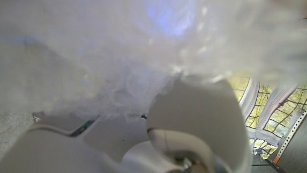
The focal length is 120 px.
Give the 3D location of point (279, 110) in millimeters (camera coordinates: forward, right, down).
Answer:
(774, 815, 146)

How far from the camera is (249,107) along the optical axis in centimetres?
70.9

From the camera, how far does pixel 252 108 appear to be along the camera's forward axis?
0.717 meters

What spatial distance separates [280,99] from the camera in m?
0.751

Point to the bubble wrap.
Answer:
(112,47)

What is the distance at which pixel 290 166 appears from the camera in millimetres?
1480

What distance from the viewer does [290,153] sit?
1.539 meters

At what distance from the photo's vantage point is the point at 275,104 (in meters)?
0.766

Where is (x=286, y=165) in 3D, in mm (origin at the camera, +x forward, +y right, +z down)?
(1526, 1695, 932)

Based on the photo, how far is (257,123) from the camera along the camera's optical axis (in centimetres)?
78.0

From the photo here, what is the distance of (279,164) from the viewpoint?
5.207 feet
